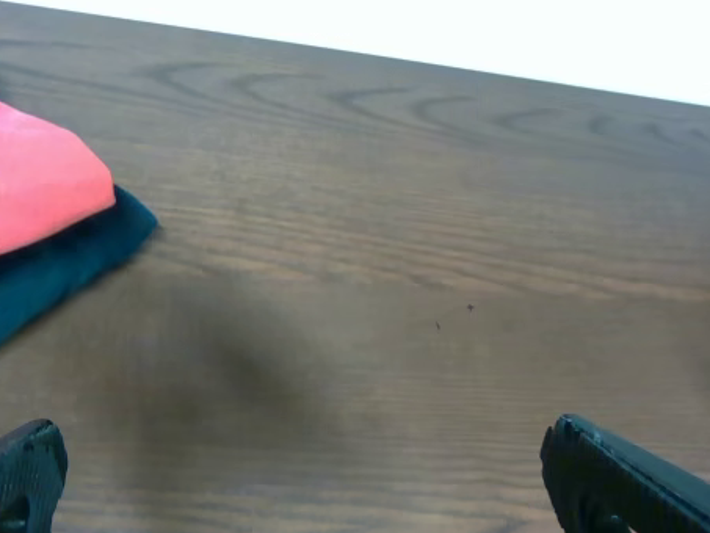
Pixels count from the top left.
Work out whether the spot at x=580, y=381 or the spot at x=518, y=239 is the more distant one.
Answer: Probably the spot at x=518, y=239.
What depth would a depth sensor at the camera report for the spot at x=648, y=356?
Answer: Its depth is about 45.9 cm.
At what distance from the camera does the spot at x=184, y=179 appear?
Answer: Approximately 43.7 cm.
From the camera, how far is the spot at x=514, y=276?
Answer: Looks like 47.4 cm.
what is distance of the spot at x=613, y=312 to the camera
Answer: 48.0 cm, roughly.
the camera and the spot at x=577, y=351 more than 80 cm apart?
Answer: no
